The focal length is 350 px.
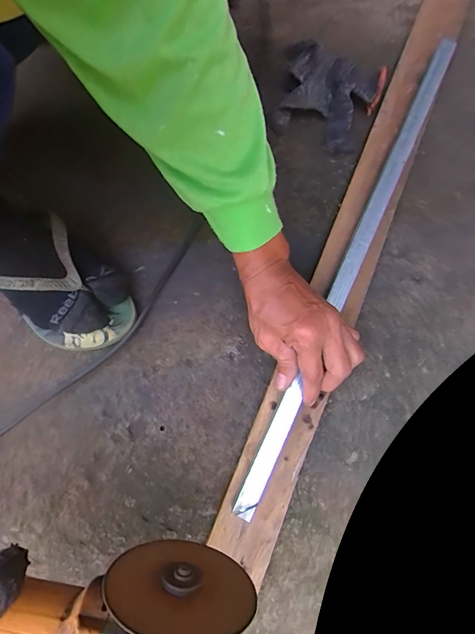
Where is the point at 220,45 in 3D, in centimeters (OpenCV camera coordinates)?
(-1.1, -17.5, 22.5)

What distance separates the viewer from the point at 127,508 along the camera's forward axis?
0.363m

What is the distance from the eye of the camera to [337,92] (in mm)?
443

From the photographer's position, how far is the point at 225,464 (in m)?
0.370

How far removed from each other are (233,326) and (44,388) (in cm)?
22.4

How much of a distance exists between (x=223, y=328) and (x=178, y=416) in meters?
0.109

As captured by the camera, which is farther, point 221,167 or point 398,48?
point 398,48

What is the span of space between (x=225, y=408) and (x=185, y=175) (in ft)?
0.783

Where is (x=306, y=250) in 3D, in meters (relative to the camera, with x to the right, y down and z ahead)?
(0.082, -0.078, 0.408)

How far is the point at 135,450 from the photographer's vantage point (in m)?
0.375

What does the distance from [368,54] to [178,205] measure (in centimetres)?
34.2

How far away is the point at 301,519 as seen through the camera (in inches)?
14.04

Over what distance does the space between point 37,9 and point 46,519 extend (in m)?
0.431

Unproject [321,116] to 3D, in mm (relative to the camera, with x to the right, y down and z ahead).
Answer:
(108, -256, 444)

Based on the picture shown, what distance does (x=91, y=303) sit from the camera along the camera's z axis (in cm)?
37.4

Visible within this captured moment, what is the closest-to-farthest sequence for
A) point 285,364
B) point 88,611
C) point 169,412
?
point 88,611, point 285,364, point 169,412

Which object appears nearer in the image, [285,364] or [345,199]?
[285,364]

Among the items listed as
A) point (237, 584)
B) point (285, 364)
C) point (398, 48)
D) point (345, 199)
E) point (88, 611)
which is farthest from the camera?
point (398, 48)

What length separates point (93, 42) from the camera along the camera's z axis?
0.224 m

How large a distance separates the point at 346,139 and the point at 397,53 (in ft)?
0.514

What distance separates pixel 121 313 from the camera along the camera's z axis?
396mm

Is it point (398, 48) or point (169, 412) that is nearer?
point (169, 412)

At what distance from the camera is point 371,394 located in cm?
38.0
